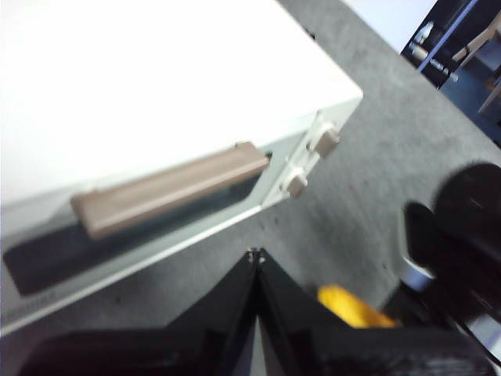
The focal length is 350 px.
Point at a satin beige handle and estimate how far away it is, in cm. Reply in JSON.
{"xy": [169, 188], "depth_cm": 22.4}
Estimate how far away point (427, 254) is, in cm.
26.9
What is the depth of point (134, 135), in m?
0.229
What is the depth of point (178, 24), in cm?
30.6
